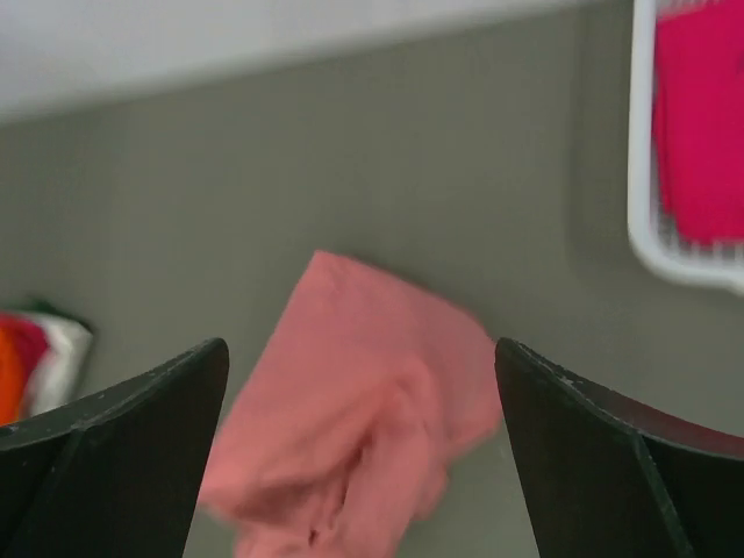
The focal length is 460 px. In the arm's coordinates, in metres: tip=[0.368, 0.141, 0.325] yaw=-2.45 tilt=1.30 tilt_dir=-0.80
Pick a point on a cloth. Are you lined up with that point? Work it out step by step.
Cloth: at (370, 388)
Where the gripper would land if it went straight down: (450, 428)
Gap right in the picture ≈ -0.057 m
Gap up in the picture ≈ 0.027 m
Picture right, in the arm's axes = (cos(yaw), sin(yaw)) = (cos(-2.45), sin(-2.45)) = (-0.770, -0.638)
Picture up, in the arm's axes = (-sin(yaw), cos(yaw)) = (0.638, -0.770)
Move = gap right · picture right + gap up · picture up = -0.057 · (-0.770, -0.638) + 0.027 · (0.638, -0.770) = (0.061, 0.016) m
New position = tip + move = (0.368, 0.141) + (0.061, 0.016) = (0.429, 0.157) m
Distance to move = √(0.061² + 0.016²) = 0.063 m
Lined up (within 0.02 m)? 0.063 ≥ 0.02, so no
